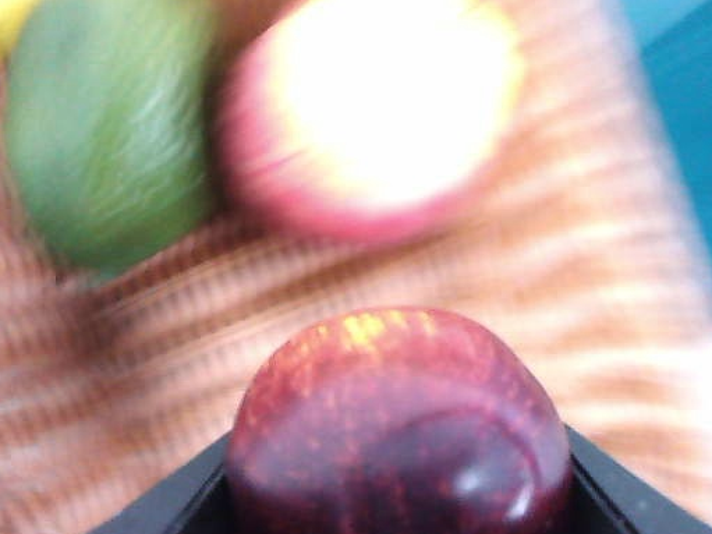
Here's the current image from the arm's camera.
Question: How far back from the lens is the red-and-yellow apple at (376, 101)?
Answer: 0.168 metres.

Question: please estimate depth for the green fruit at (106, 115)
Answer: 0.174 metres.

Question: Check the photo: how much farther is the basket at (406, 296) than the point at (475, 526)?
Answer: 0.151 metres.

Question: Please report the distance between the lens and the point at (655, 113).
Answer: 0.255 metres.

